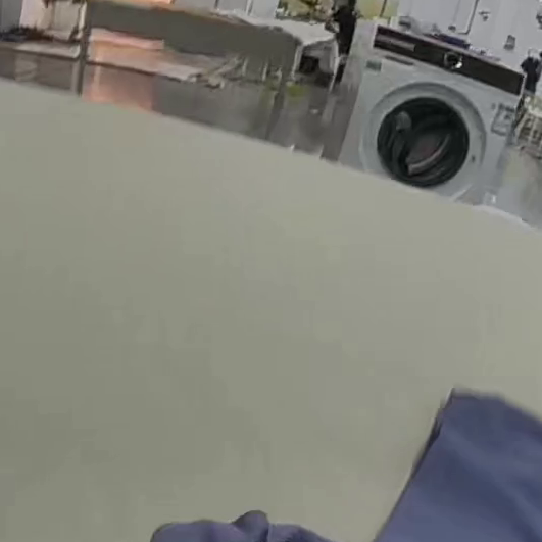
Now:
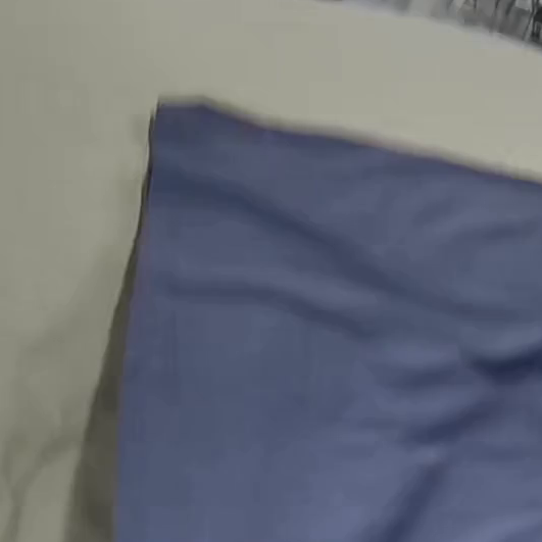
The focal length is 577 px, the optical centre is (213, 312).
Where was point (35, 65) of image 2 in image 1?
[136, 268]
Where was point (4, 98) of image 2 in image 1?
[96, 312]
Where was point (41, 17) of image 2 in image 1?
[149, 197]
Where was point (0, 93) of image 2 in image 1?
[92, 303]
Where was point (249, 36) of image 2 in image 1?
[370, 249]
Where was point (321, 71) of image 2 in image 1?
[445, 306]
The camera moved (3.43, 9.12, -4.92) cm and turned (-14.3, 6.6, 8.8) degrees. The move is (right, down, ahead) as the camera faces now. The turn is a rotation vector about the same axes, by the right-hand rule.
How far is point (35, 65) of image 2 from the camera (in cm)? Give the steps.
In image 1: (136, 268)
Lens distortion: too large to triangulate
Depth by eye ≈ 48.2 cm
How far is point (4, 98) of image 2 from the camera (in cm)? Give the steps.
In image 1: (96, 312)
Lens distortion: too large to triangulate
Depth by eye ≈ 42.4 cm
